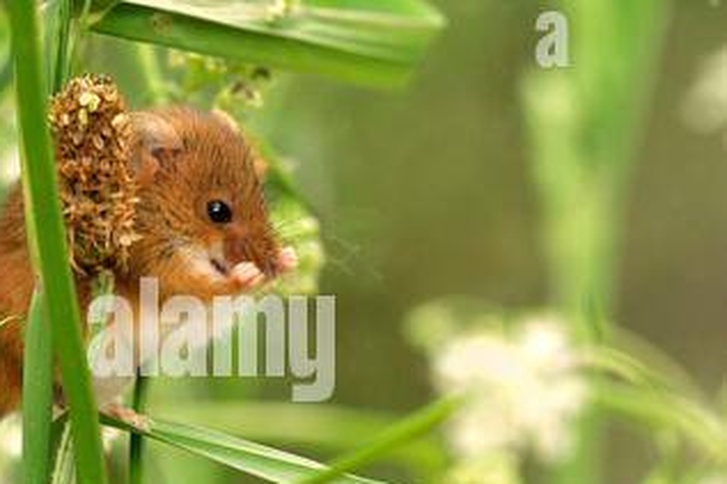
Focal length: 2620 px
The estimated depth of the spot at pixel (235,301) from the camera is 47.8 centimeters.
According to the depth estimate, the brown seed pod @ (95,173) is 35.9 centimeters from the camera.
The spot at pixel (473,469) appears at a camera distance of 31.0 centimeters.
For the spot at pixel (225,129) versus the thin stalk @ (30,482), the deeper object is the spot at pixel (225,129).
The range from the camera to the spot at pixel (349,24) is 39.7 centimeters.
